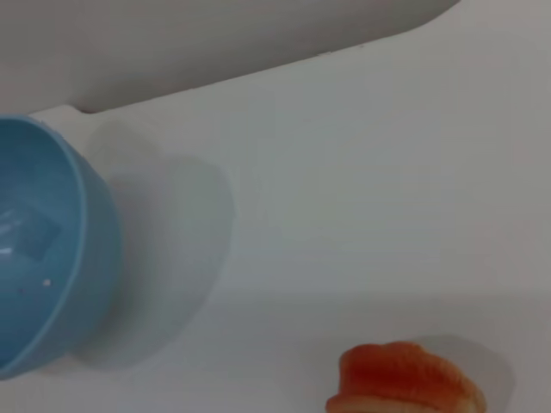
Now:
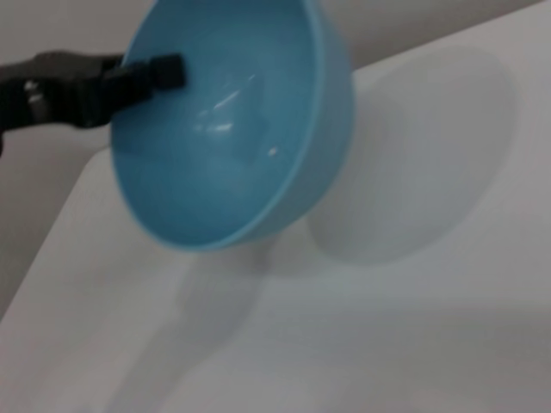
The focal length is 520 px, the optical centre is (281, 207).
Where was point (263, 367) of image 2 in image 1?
[49, 390]
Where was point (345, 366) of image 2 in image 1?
[124, 384]
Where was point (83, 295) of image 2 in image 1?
out of view
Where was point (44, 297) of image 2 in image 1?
out of view
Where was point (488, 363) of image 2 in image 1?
[235, 372]
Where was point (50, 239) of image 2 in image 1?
out of view
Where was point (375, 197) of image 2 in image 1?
[161, 224]
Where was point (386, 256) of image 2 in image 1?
[166, 280]
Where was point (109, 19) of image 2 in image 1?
out of view
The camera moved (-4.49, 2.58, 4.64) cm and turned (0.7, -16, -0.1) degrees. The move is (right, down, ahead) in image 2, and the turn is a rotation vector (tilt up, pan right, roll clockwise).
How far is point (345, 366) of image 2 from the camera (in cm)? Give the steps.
Match in image 1: (124, 384)
Lens distortion: small
Without the rotation = (124, 384) rotated by (-0.7, 16, 0.1) degrees = (273, 383)
Disparity in x = 273 - 345 = -72 px
Pixels from centre = 273 - 281 = -8 px
Depth = (focal length * move right - pixels from centre * move ahead) / disparity = (520 * (-4.49) - (-8) * 4.64) / (-72) = (-2334.8 - (-37.12)) / (-72) = -2297.68 / (-72) = 31.9 cm
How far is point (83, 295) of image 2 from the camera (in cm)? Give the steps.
Match in image 1: out of view, so can't triangulate
Depth ≈ 59.3 cm
